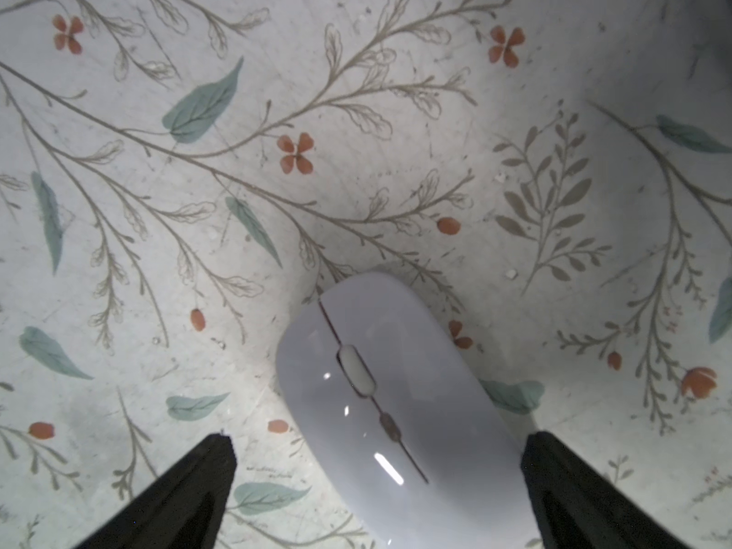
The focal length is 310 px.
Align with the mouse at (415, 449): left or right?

right

